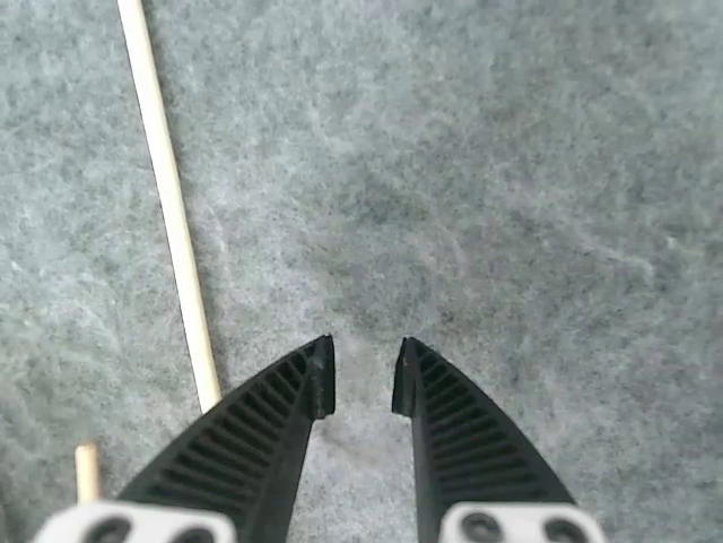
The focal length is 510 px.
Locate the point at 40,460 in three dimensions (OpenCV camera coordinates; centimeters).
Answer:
(-10.4, 6.4, 16.9)

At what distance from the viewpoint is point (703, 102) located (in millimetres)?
115

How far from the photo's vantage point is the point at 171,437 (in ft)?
0.517

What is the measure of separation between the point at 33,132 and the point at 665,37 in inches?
6.67

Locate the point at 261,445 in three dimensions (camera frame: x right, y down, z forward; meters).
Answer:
(-0.017, 0.032, 0.092)

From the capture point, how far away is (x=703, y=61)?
11.3 centimetres

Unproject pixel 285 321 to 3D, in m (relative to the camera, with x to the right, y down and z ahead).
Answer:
(-0.020, 0.016, 0.145)

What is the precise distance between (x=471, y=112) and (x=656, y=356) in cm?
7.4

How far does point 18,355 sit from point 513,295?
0.153 m

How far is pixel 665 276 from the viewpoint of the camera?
12.2 centimetres

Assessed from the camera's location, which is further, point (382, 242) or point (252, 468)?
point (382, 242)

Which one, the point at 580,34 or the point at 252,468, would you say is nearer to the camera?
the point at 252,468

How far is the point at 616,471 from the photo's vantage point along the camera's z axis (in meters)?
0.130

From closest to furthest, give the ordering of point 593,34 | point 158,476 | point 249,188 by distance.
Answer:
point 158,476
point 593,34
point 249,188

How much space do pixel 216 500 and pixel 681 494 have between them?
0.114 metres

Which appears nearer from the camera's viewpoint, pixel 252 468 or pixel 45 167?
pixel 252 468

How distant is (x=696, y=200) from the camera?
118mm

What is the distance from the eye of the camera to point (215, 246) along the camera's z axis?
0.146 meters

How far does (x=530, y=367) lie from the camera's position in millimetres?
132

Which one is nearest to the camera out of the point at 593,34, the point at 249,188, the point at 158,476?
the point at 158,476

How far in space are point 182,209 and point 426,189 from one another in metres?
0.069

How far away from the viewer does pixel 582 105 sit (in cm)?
12.1
